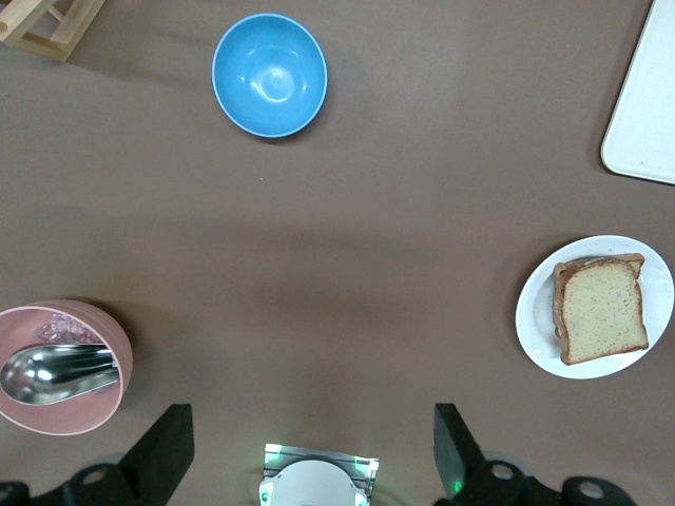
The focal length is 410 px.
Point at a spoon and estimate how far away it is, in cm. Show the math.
Position in the image: (53, 373)
Edges: (56, 345), (61, 400)
Size in pixels = sqrt((61 - 56)^2 + (400 - 345)^2) = 55 px
Real size ≈ 8.1 cm
Depth = focal length * real size / size in pixels = 410 * 8.1 / 55 = 60.4 cm
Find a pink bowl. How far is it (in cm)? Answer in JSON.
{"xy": [90, 405], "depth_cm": 60.2}
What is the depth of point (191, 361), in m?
0.644
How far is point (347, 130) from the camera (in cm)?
54.4
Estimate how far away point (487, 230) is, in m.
0.582
